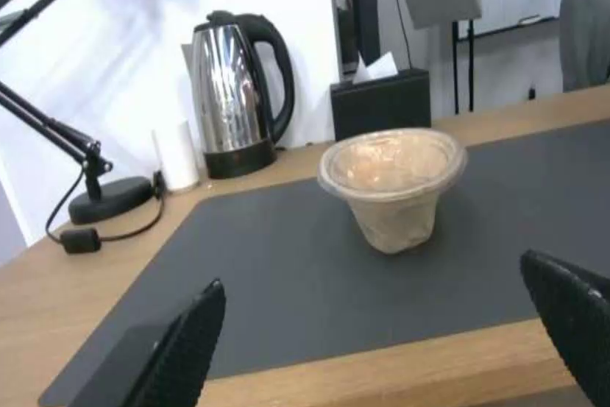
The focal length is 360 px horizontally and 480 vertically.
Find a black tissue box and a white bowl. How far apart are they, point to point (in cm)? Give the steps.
Black tissue box: pixel (391, 102), depth ≈ 71.9 cm
White bowl: pixel (391, 174), depth ≈ 44.4 cm
Gap across the image ≈ 15.4 cm
Depth gap = 71.9 - 44.4 = 27.5 cm
Straight-line distance = √(gap across the image² + depth gap²) = √(15.4² + 27.5²) = 31.5 cm
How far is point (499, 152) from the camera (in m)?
0.559
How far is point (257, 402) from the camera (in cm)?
23.6
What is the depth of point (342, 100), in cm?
70.8
